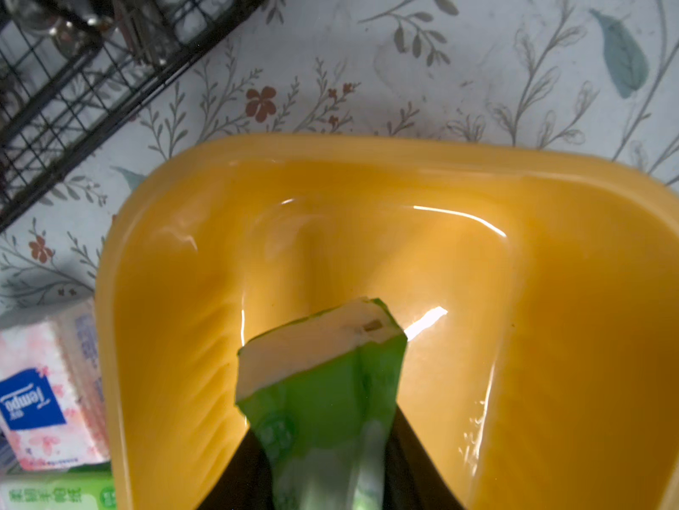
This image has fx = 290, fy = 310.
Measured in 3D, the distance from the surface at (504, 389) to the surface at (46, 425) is 22 cm.
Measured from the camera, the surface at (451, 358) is 14 cm away.
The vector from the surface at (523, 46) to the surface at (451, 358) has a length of 13 cm.
